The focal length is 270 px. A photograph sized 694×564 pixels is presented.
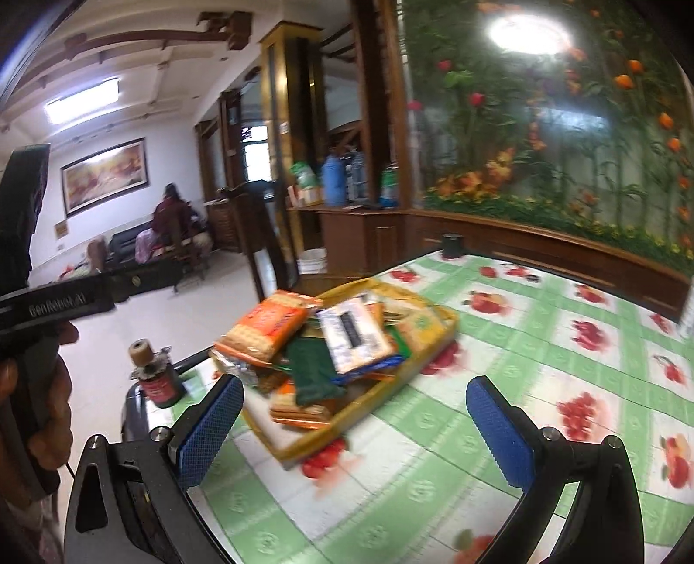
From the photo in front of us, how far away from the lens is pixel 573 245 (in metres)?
0.89

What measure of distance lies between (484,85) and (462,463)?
150.6 centimetres

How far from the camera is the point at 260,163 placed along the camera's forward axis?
14.065 ft

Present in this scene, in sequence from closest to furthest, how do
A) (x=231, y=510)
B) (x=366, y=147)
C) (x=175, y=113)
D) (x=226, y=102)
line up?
(x=231, y=510) → (x=366, y=147) → (x=226, y=102) → (x=175, y=113)

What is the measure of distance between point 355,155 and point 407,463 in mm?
1885

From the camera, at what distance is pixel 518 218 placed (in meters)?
1.11

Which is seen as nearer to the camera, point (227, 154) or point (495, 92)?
point (495, 92)

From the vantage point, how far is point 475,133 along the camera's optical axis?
1116mm

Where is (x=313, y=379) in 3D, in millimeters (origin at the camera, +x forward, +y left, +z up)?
(245, 33, -93)

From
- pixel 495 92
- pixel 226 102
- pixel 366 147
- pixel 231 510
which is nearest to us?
pixel 231 510

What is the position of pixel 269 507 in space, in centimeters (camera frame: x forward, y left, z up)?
(16.0, 6.7, -18.9)

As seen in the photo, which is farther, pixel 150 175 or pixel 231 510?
pixel 150 175

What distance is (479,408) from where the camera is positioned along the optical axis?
0.09m

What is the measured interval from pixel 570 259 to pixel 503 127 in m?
0.70

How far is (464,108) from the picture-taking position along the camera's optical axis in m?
1.09

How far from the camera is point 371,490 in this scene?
17.5cm

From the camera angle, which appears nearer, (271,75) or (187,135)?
(271,75)

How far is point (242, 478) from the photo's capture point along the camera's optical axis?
0.614 feet

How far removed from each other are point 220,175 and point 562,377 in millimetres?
4862

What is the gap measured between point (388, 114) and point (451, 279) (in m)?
1.50

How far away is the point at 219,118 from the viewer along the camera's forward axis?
3069 millimetres

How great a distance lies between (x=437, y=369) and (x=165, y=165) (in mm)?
5334

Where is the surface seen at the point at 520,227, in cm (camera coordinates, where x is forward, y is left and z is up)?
(106.3, -81.5, 27.2)
